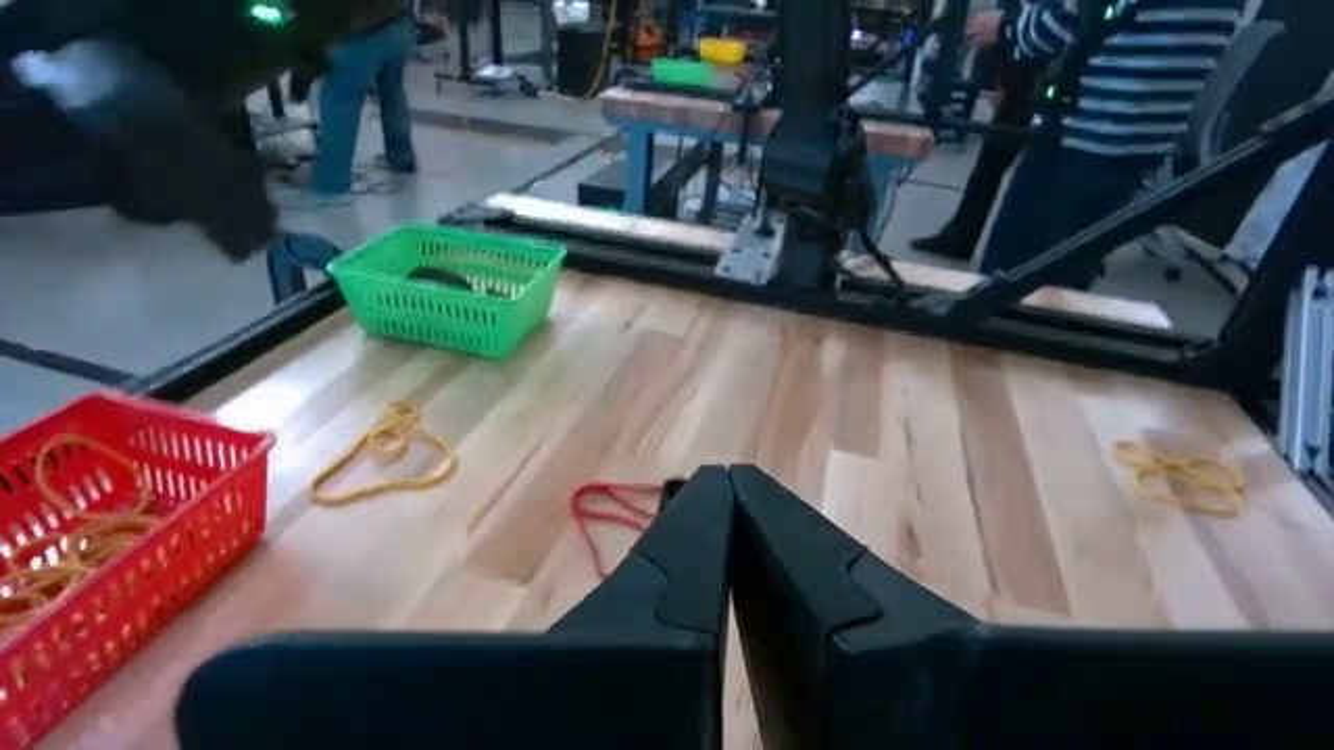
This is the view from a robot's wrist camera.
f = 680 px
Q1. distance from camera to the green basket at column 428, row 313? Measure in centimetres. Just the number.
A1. 49.9

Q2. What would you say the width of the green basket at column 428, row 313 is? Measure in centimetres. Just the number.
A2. 16.6

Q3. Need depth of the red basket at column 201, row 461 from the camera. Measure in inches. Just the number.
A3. 13.3

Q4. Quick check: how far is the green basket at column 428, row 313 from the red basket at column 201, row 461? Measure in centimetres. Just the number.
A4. 19.4

